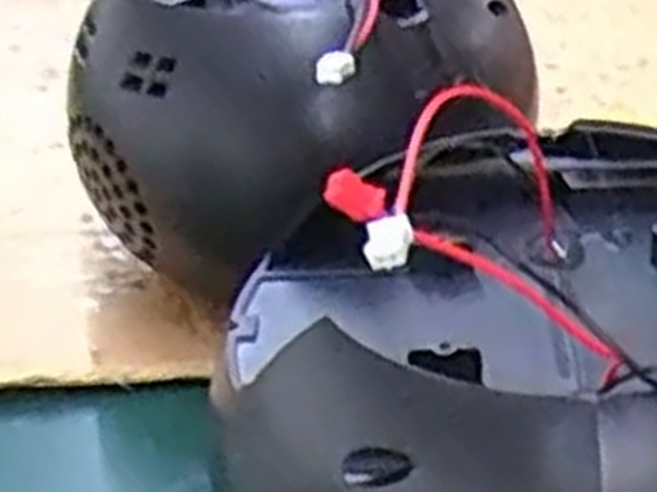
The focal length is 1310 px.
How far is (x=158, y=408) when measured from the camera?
349 millimetres

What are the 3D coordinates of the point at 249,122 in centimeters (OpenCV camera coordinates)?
(-2.0, -3.2, 33.7)

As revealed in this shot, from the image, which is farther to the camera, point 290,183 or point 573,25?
point 573,25

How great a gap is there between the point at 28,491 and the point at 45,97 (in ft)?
0.722

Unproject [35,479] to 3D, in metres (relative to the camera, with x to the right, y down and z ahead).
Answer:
(-0.072, 0.058, 0.330)

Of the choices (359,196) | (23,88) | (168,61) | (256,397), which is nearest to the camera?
(359,196)

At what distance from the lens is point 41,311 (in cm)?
38.3

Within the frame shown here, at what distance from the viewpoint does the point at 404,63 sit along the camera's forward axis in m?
0.333

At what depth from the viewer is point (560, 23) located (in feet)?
1.791

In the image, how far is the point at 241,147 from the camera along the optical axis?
340 millimetres

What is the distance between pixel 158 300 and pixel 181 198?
0.050 m

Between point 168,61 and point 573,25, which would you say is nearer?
point 168,61

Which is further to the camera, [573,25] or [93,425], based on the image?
[573,25]

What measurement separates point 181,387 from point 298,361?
0.452 ft

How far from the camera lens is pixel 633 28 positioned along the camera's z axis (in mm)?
533

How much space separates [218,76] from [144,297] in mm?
84

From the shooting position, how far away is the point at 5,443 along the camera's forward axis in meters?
0.341

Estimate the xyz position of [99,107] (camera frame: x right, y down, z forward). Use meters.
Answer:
(-0.059, -0.036, 0.344)

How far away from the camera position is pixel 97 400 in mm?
352

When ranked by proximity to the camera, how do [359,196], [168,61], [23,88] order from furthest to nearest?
[23,88] > [168,61] > [359,196]

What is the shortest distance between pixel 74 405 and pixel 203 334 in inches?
1.63

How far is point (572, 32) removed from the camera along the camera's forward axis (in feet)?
1.760

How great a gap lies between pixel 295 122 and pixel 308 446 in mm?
128
